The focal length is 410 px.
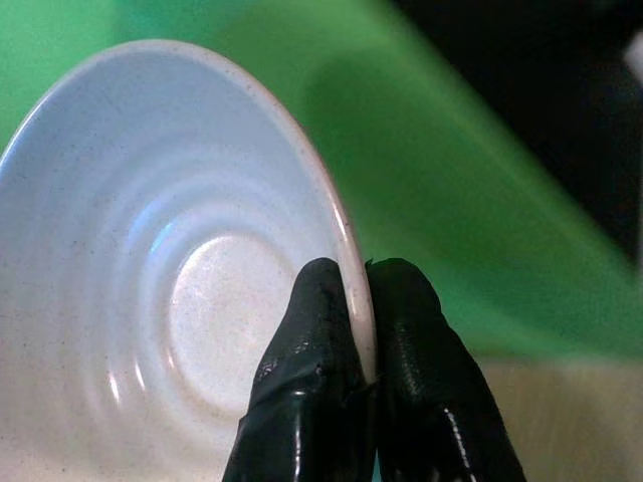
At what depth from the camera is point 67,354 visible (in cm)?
16.4

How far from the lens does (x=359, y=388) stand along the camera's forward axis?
0.209 ft

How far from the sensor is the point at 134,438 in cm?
15.5

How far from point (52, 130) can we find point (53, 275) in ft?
0.192

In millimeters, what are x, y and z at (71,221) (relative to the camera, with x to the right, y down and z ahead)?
(-97, -7, 158)

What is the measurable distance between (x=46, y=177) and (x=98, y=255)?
0.035m

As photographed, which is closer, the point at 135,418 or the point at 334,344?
the point at 334,344

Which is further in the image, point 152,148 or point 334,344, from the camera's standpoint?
point 152,148

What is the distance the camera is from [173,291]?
0.523 feet

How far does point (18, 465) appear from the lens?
0.496 feet

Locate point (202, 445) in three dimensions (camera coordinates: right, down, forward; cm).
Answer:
(-4.2, 7.3, 14.4)

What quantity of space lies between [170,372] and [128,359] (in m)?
0.021

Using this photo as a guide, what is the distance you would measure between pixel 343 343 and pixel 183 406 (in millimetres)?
113

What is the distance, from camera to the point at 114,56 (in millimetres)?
116

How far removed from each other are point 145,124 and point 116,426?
0.378ft

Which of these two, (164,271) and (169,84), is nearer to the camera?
(169,84)

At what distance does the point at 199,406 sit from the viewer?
149 mm

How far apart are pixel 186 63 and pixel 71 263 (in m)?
0.104

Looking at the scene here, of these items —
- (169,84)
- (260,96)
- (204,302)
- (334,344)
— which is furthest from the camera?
(204,302)

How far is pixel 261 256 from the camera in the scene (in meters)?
0.137

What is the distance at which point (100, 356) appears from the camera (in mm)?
165

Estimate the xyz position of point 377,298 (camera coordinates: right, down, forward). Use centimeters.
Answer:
(1.0, 1.1, 7.4)

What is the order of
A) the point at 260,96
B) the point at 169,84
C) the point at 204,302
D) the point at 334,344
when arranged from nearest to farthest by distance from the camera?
the point at 334,344 < the point at 260,96 < the point at 169,84 < the point at 204,302
